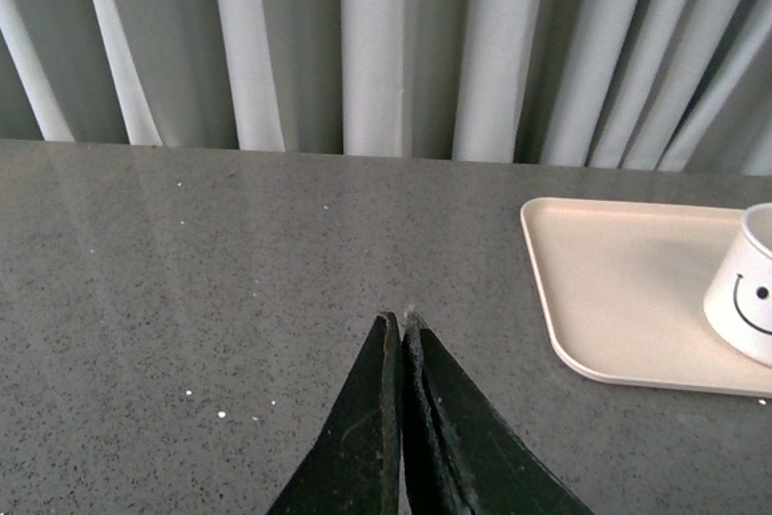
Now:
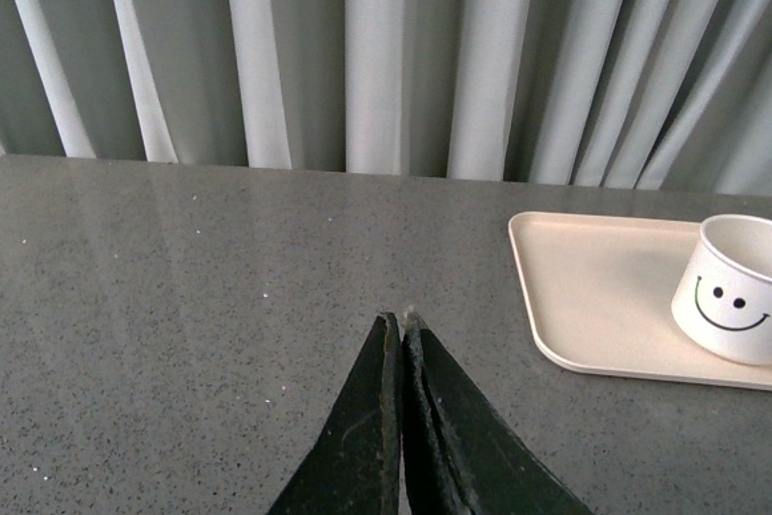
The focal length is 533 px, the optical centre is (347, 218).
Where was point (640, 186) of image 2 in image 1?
[662, 168]
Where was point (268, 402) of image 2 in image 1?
[255, 420]
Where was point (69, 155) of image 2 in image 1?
[46, 138]
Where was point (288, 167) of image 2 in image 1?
[280, 149]
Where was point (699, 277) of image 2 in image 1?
[739, 275]
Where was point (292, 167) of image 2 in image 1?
[285, 149]
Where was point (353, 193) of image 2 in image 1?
[351, 178]
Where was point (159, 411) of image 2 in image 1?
[133, 432]
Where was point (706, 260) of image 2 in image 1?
[747, 255]
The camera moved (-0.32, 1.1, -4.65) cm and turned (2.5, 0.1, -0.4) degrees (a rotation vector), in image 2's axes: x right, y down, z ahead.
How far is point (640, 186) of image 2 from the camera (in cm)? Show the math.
In image 1: (662, 168)
Lens distortion: small
Without the rotation = (662, 168) rotated by (-2.5, -0.1, 0.4) degrees = (660, 194)
Parallax in x = 660 - 640 = 20 px
Pixels from centre = 660 - 347 = 313 px
Depth = (focal length * move right - pixels from centre * move ahead) / parallax = (533 * (-0.32) - 313 * (-4.65)) / 20 = (-170.56 - (-1455.45)) / 20 = 1284.89 / 20 = 64.2 cm
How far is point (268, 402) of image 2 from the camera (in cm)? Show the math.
In image 1: (255, 420)
Lens distortion: small
Without the rotation = (255, 420) rotated by (-2.5, -0.1, 0.4) degrees = (251, 446)
Parallax in y = 446 - 402 = 44 px
Pixels from centre = 446 - 218 = 228 px
Depth = (focal length * move down - pixels from centre * move ahead) / parallax = (533 * 1.1 - 228 * (-4.65)) / 44 = (586.3 - (-1060.2)) / 44 = 1646.5 / 44 = 37.4 cm
